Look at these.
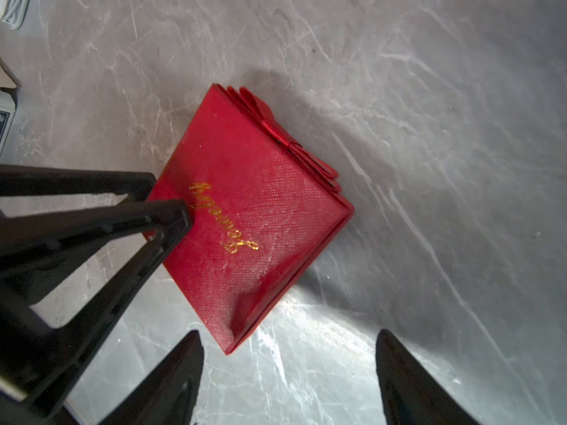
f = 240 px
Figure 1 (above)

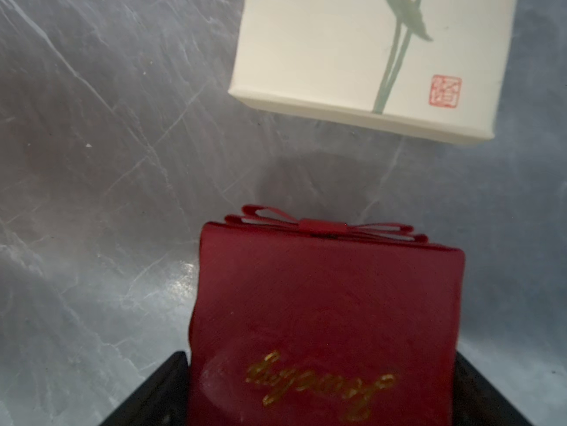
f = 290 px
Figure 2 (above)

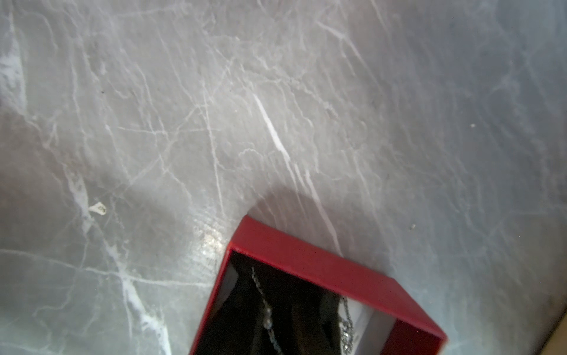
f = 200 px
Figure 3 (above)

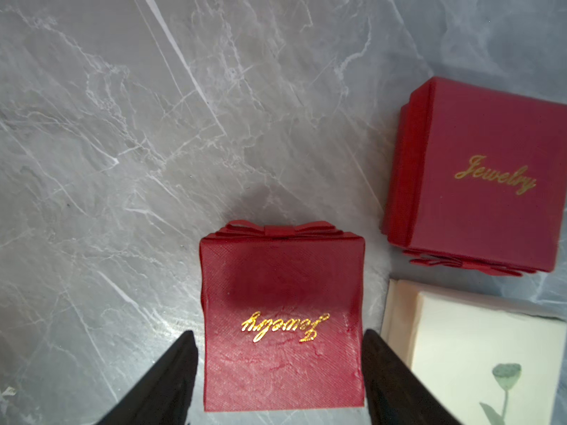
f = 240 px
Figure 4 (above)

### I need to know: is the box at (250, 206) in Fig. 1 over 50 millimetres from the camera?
yep

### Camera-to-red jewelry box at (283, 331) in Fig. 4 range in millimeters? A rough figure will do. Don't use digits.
one hundred twenty-four millimetres

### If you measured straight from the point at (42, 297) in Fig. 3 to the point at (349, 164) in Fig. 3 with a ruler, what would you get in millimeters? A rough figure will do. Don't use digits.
one hundred sixty-seven millimetres

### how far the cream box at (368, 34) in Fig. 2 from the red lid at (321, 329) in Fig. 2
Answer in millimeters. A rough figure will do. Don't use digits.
eighty-six millimetres

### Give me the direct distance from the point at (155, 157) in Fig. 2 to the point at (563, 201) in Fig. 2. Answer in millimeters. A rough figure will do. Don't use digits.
one hundred eighty-eight millimetres

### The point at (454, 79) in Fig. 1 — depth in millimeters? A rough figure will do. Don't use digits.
one hundred four millimetres

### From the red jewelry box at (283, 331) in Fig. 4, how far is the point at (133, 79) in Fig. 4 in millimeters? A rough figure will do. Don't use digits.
one hundred sixty-six millimetres

